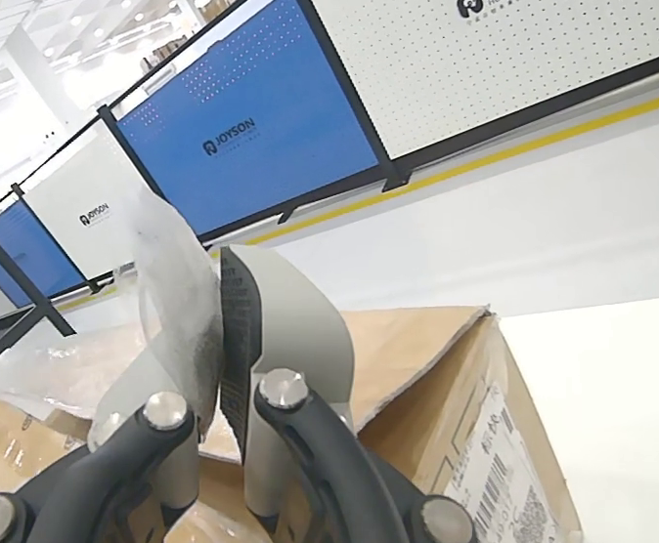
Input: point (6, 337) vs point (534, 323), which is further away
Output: point (6, 337)
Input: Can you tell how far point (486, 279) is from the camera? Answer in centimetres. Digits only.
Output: 154
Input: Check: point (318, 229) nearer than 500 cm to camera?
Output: yep
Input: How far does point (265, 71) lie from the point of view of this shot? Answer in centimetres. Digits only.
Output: 235
